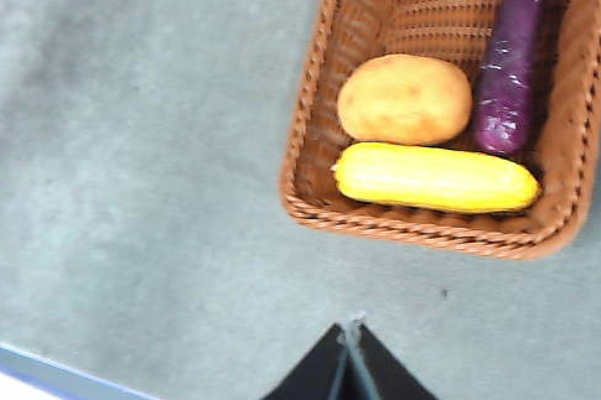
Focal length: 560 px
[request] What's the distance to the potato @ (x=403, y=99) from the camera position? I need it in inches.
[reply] Roughly 13.7 in from the viewpoint.
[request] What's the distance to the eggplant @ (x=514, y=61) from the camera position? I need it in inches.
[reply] Roughly 13.7 in from the viewpoint.
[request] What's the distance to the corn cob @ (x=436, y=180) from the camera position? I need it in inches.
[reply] Roughly 13.8 in from the viewpoint.
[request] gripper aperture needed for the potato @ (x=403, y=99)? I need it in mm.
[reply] Approximately 56 mm.
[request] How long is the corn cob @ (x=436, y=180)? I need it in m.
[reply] Estimated 0.133 m.
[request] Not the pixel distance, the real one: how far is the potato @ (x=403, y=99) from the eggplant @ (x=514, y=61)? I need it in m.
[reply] Estimated: 0.073 m.
